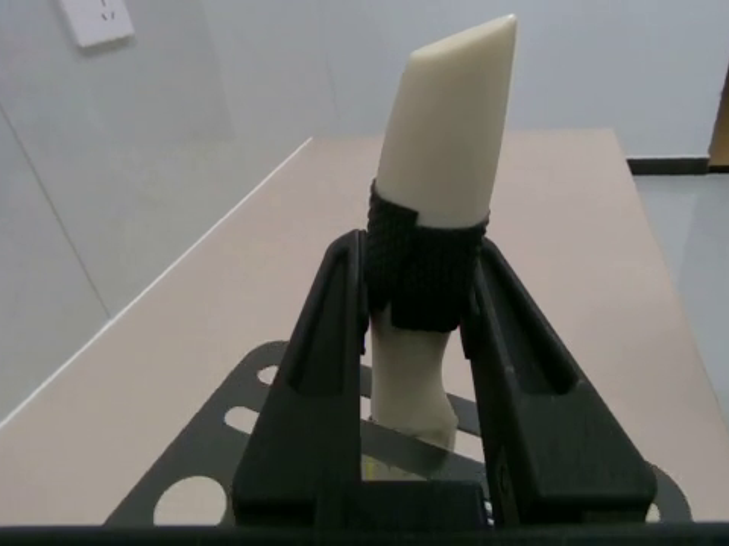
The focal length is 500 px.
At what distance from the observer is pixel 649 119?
83.69 inches

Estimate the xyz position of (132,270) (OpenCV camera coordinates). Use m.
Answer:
(-0.289, -0.003, 0.627)

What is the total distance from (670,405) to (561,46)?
193.9 cm

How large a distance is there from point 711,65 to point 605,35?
1.585 ft

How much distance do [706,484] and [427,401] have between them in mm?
334

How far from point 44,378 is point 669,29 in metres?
2.340

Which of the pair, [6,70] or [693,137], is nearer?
[6,70]

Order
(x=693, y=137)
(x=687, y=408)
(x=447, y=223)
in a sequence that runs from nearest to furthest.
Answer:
(x=447, y=223) < (x=687, y=408) < (x=693, y=137)

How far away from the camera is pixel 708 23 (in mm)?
1905

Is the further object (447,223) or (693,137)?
(693,137)

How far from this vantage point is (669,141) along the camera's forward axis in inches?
85.81

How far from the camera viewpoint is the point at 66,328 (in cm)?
52.9

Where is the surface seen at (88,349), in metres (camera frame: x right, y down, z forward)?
(-0.305, 0.085, 0.553)

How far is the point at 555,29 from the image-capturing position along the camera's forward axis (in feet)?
6.334

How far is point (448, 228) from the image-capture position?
3.70 inches

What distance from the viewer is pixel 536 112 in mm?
2121

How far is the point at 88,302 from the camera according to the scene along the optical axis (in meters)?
0.561

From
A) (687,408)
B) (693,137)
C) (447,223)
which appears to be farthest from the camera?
(693,137)

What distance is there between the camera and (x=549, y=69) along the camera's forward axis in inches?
79.42

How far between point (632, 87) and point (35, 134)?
2.226m

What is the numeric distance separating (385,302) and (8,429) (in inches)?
19.92

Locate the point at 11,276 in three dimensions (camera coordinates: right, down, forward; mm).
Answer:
(-334, 4, 474)
